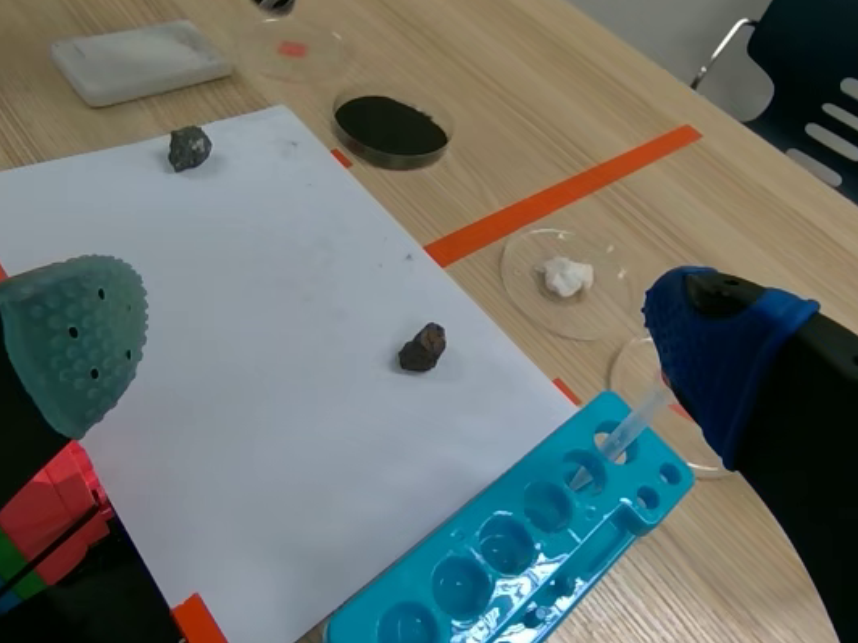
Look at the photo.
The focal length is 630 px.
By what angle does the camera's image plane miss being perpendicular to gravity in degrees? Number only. 38
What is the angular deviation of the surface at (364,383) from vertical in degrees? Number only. 89
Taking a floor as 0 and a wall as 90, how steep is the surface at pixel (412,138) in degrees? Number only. 1
